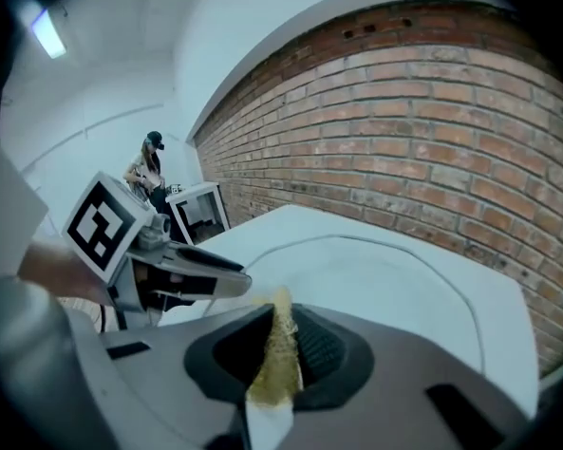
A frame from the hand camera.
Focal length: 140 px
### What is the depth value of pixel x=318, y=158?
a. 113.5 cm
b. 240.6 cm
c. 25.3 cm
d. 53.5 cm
d. 53.5 cm

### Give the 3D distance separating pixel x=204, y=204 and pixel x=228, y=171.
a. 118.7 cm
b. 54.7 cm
a. 118.7 cm

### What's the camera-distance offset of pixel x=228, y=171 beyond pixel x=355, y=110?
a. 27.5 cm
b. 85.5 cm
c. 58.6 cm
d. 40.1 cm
b. 85.5 cm

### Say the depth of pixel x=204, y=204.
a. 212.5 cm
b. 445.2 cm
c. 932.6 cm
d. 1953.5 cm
a. 212.5 cm

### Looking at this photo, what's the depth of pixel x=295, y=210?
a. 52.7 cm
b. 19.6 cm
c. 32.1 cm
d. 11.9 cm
a. 52.7 cm

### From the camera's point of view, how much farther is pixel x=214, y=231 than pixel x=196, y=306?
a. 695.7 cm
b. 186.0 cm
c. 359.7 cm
b. 186.0 cm

